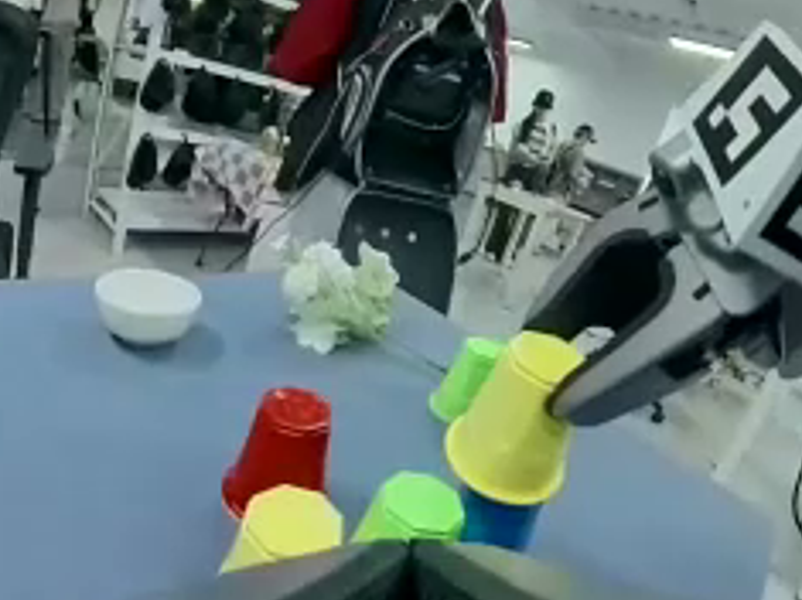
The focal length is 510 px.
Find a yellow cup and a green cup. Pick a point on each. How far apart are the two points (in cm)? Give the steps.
Yellow cup: pixel (503, 448), depth ≈ 26.0 cm
Green cup: pixel (411, 509), depth ≈ 26.4 cm
Offset in the image plane ≈ 6.0 cm
Depth offset = 26.4 - 26.0 = 0.4 cm
Total distance = √(offset in the image plane² + depth offset²) = √(6.0² + 0.4²) = 6.0 cm
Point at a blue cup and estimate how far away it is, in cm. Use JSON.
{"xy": [489, 519], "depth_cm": 27.2}
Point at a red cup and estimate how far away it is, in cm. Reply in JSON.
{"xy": [284, 455], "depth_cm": 30.4}
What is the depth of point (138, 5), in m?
2.294
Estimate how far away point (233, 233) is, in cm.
304.1
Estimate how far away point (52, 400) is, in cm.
35.0
